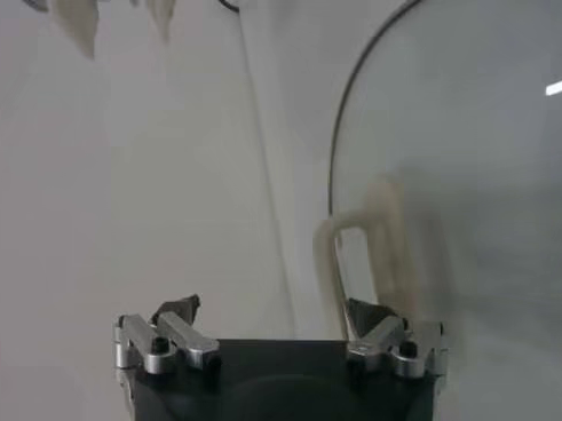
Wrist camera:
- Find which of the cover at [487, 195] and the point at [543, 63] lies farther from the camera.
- the cover at [487, 195]
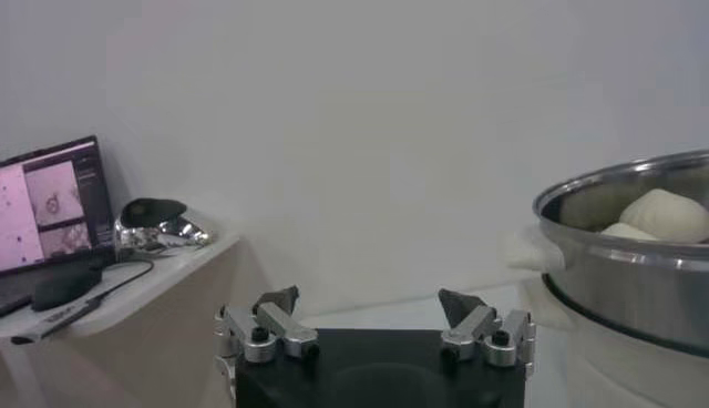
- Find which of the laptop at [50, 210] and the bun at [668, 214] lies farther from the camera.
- the laptop
